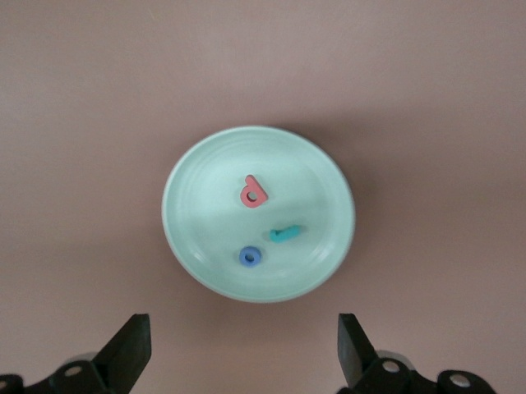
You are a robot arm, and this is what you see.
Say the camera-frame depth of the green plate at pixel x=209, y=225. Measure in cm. 36.2
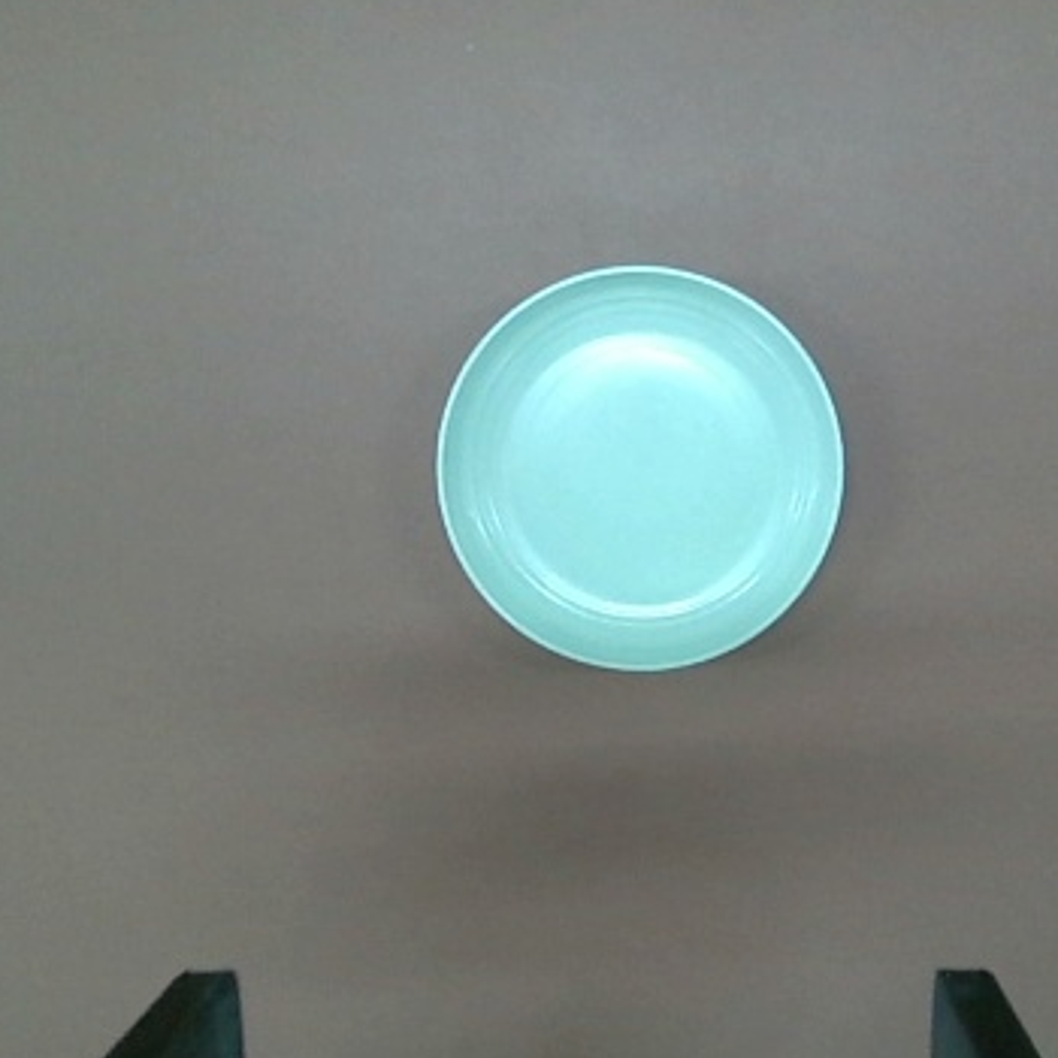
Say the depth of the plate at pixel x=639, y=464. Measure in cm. 58.9
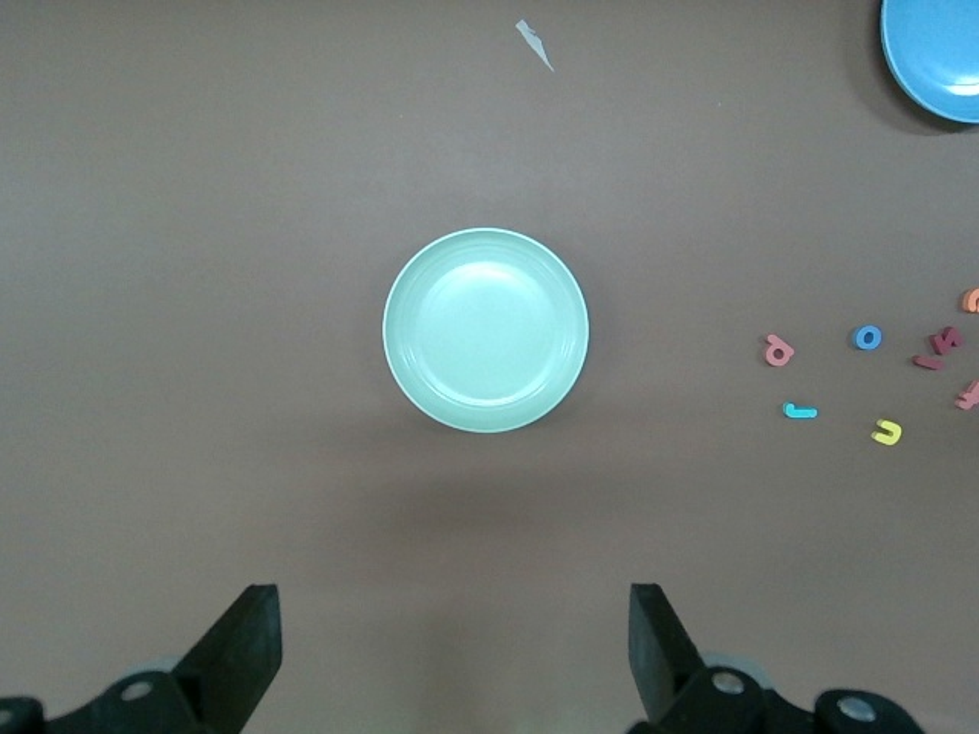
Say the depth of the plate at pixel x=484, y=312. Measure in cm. 58.7
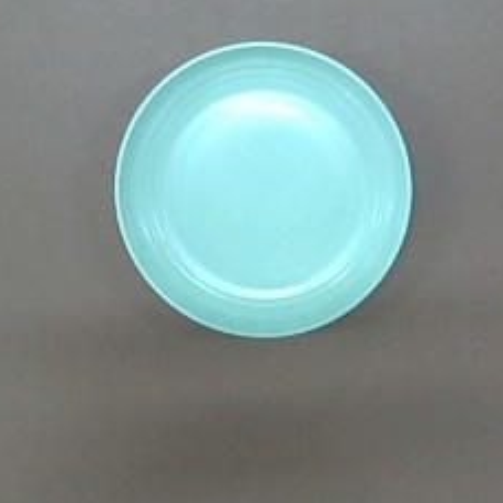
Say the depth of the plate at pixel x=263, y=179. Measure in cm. 58.8
